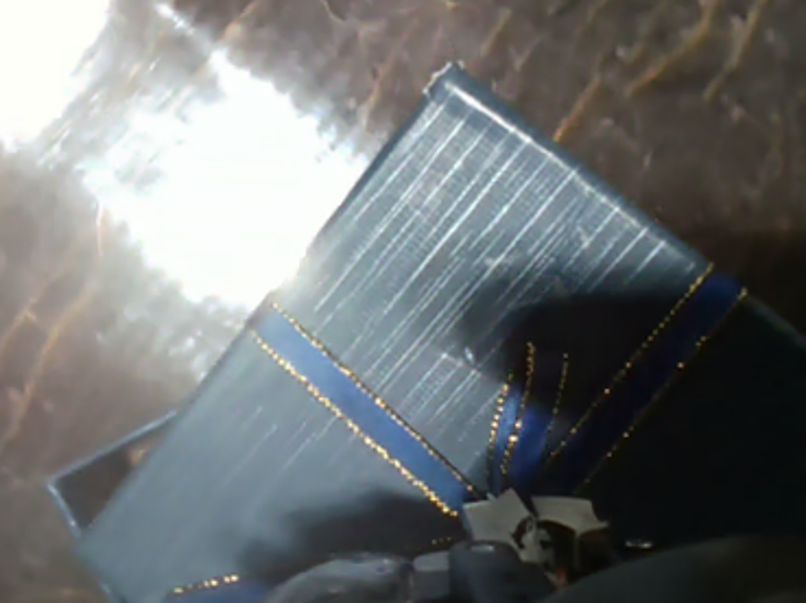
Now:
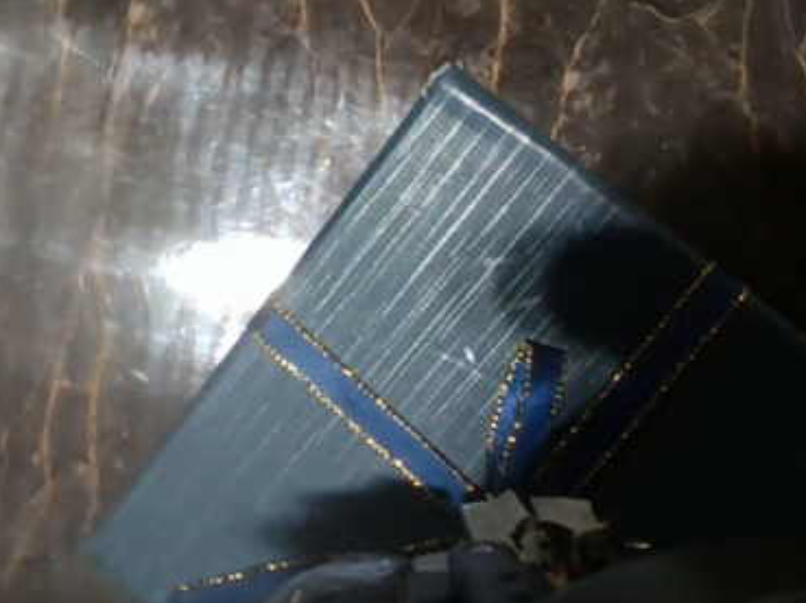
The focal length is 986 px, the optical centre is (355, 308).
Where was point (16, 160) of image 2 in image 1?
[75, 107]
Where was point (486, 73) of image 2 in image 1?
hidden
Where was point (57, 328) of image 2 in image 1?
[46, 265]
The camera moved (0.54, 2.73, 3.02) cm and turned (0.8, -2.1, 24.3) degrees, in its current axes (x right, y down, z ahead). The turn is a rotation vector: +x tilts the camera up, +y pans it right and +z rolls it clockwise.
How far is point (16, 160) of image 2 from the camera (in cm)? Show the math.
Same point in image 1: (75, 107)
Lens distortion: small
Without the rotation = (75, 107) rotated by (-0.8, 2.1, -24.3) degrees = (59, 247)
Shift in y = 247 - 160 = 87 px
Pixels from centre = 247 - 308 = -61 px
Depth = (focal length * move down - pixels from centre * move ahead) / shift = (986 * 2.73 - (-61) * 3.02) / 87 = (2691.78 - (-184.22)) / 87 = 2876 / 87 = 33.1 cm
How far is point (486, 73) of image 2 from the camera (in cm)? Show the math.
Same point in image 1: hidden, so can't triangulate
Depth by eye ≈ 33.1 cm
